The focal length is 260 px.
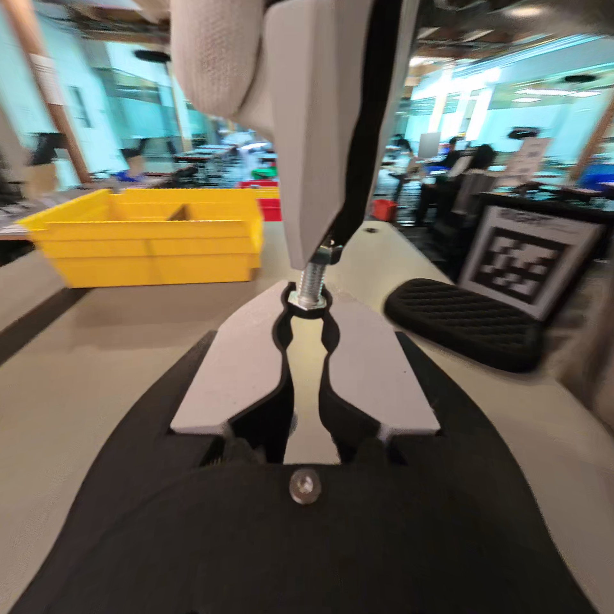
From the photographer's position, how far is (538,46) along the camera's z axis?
185.41 inches

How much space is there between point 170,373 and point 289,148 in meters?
0.072

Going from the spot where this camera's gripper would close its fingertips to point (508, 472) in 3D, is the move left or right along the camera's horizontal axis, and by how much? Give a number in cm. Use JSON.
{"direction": "right", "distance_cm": 4.2}

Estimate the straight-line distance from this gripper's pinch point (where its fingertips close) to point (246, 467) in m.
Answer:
0.101

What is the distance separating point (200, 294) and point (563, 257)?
709 millimetres

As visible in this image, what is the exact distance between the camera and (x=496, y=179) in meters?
1.734

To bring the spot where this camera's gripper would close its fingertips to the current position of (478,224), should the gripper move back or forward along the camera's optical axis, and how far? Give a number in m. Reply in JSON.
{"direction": "forward", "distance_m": 0.502}

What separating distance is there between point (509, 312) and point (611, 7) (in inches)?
221.98

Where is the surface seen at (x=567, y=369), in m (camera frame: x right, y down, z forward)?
(0.265, 0.064, 0.262)

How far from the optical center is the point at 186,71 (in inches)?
2.76

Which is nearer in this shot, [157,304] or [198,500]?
[198,500]

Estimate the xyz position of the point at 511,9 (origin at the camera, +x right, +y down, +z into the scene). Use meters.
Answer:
(2.529, -3.689, 3.190)

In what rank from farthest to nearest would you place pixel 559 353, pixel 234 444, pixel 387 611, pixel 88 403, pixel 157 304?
1. pixel 157 304
2. pixel 559 353
3. pixel 88 403
4. pixel 234 444
5. pixel 387 611

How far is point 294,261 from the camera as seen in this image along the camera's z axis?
0.091 m

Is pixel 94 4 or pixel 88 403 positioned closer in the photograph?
pixel 88 403

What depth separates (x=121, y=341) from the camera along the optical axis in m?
0.298

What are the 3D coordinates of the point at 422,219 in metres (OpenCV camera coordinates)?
(1.911, -1.442, 4.246)

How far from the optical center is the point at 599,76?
12.775 feet

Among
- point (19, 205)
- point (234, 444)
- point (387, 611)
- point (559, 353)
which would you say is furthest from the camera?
point (19, 205)

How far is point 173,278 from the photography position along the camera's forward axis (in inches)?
15.62

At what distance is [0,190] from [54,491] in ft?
12.553

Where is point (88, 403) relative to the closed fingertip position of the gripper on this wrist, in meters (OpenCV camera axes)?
(-0.196, 0.097, 0.089)

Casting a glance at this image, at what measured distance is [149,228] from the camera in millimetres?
342

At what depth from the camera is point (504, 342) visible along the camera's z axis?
0.286 metres

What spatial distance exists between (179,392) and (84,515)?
29mm

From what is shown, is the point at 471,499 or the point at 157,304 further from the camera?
the point at 157,304

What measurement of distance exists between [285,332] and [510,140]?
643.1cm
